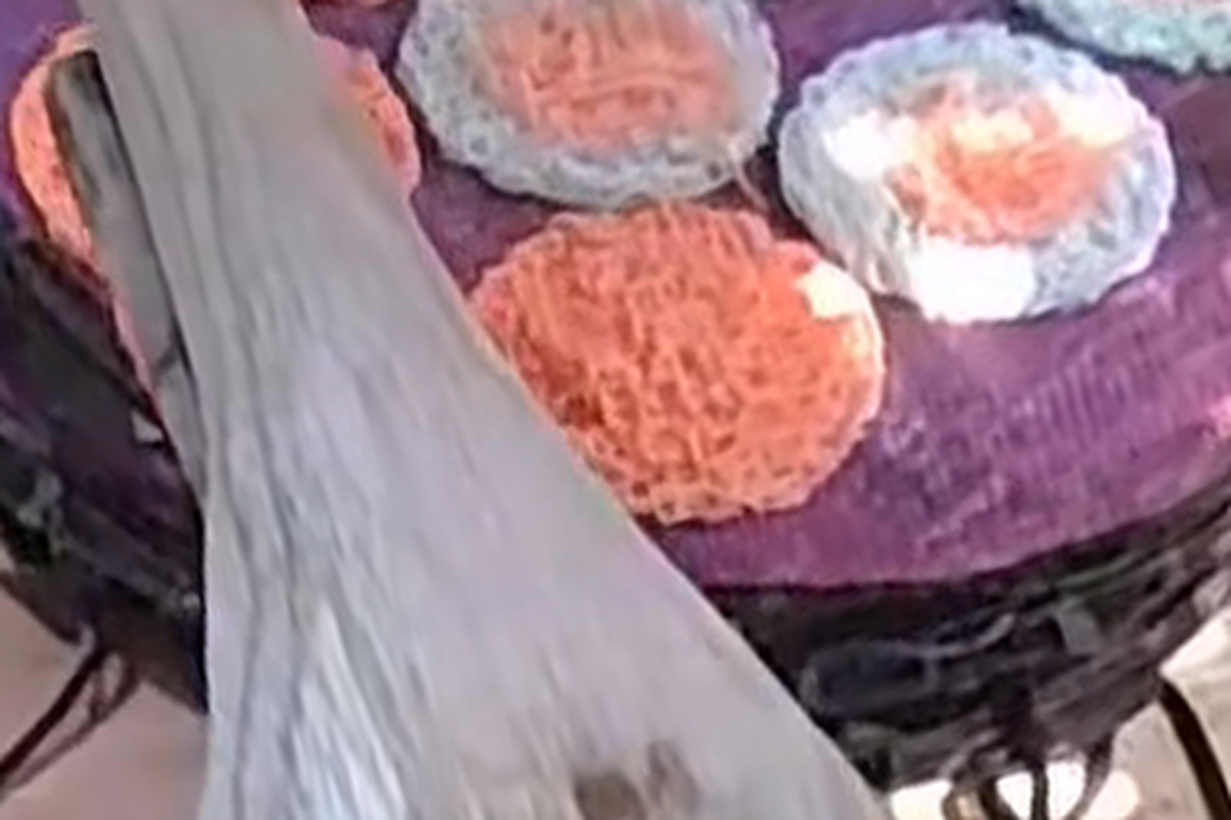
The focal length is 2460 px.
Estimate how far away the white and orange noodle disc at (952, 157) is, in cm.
52.0
